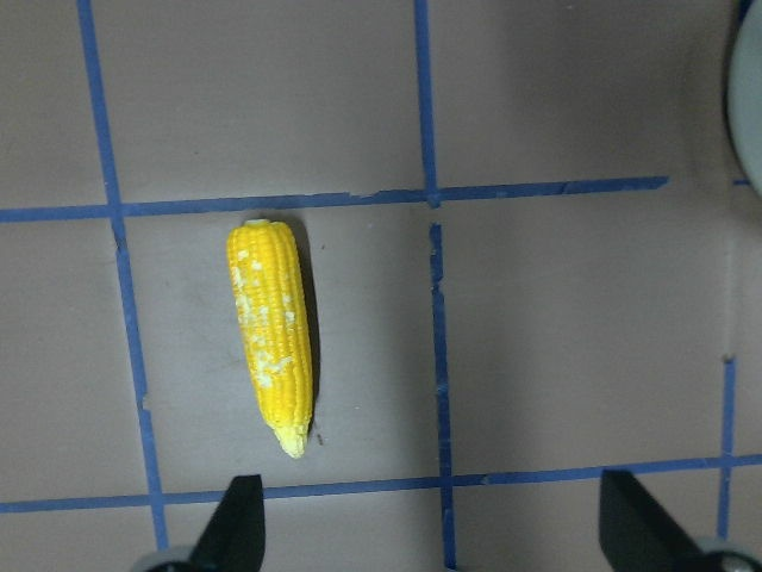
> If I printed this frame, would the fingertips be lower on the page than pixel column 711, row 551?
no
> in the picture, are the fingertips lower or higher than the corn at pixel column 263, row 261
lower
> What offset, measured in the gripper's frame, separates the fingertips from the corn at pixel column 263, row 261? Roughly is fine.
95 millimeters left / 52 millimeters up / 224 millimeters forward
